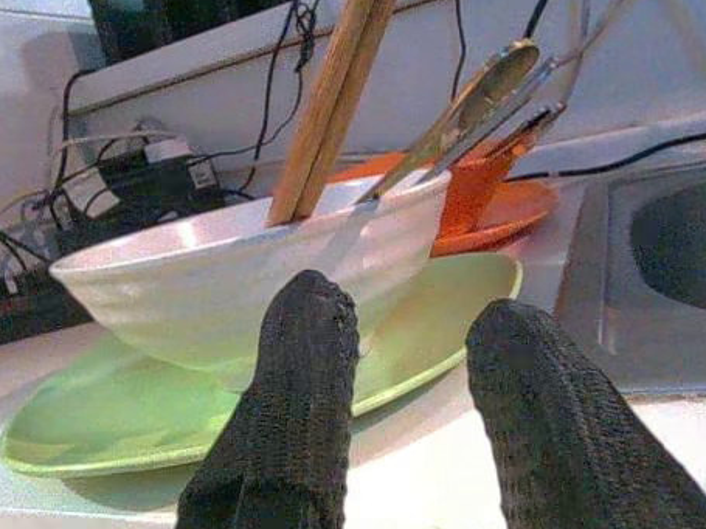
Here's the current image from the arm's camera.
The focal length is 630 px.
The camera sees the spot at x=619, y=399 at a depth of 3 in.
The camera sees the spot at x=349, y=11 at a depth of 5 in.
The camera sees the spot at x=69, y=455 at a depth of 9 in.
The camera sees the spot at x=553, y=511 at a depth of 3 in.
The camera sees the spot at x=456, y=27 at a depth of 24 in.
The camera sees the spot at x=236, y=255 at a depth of 7 in.
